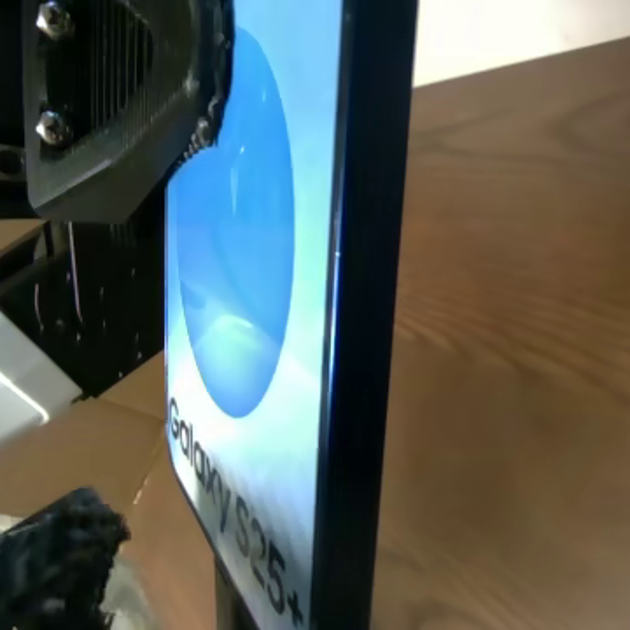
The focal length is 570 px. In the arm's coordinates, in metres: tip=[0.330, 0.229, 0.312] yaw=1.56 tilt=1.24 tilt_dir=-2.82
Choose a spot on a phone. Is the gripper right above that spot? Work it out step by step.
Phone: pixel (254, 298)
Going straight down, the gripper lands at: (368, 520)
Error right in the picture ≈ 0.015 m (as if seen from straight overhead; perspective puts the point's pixel left of the landing spot)
Error up in the picture ≈ 0.016 m
Picture right, in the arm's axes = (cos(yaw), sin(yaw)) = (cos(1.56), sin(1.56)) = (0.011, 1.000)
Picture up, in the arm's axes = (-sin(yaw), cos(yaw)) = (-1.000, 0.011)
Move = error right * picture right + error up * picture up = 0.015 * (0.011, 1.000) + 0.016 * (-1.000, 0.011) = (-0.016, 0.015) m
Goal = tip + move = (0.330, 0.229) + (-0.016, 0.015) = (0.314, 0.244) m
Distance to move = sqrt((-0.016)^2 + 0.015^2) = 0.022 m
Lined up (within 0.02 m)? 0.022 >= 0.02, so no
